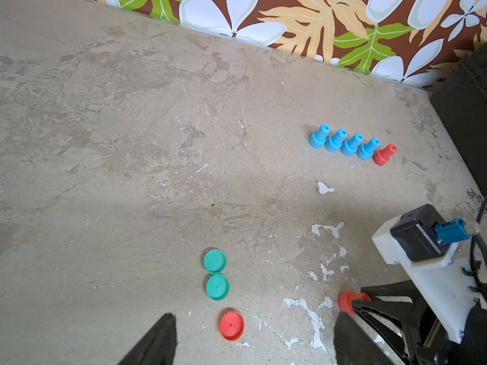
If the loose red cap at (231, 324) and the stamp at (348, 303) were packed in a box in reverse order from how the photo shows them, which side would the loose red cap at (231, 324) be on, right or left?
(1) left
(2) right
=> 2
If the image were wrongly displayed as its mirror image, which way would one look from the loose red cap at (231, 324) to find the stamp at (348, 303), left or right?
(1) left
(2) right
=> 1
